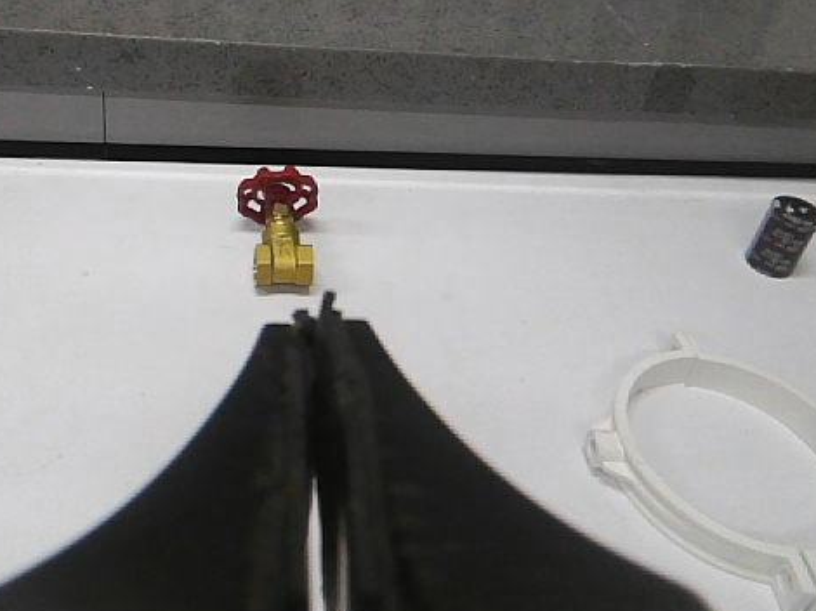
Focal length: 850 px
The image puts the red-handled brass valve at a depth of 53.1 cm.
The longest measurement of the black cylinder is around 5.2 cm.
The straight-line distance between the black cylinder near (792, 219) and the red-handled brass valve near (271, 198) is 32.2 cm.
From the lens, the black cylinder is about 53.0 cm away.
